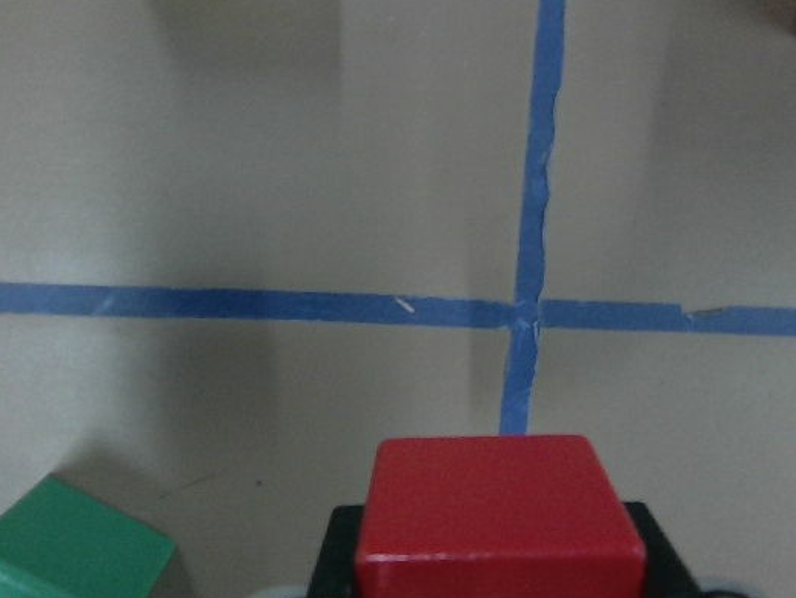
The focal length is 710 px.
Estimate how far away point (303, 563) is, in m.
0.229
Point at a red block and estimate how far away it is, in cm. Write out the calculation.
Position in the image: (500, 544)
Edge pixels: (360, 544), (643, 544)
Size in the image = 643 - 360 = 283 px
Real size: about 4.9 cm
Distance from the camera = focal length * real size / size in the image = 710 * 4.9 / 283 = 12.3 cm
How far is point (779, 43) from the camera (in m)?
0.211
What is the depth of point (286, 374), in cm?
21.9
